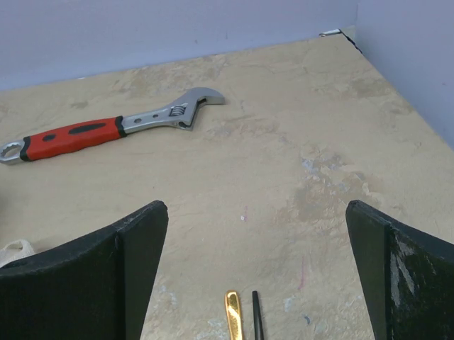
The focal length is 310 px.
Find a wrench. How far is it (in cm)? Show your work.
Position in the image: (64, 139)
Opposite edges: (4, 164), (224, 100)
Apparent size = sqrt((224 - 4)^2 + (164 - 100)^2) = 229 px
Real size ≈ 25.2 cm
Depth = focal length * real size / apparent size = 310 * 25.2 / 229 = 34.1 cm
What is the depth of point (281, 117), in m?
0.37
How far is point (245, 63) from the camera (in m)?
0.45
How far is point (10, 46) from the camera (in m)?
0.42
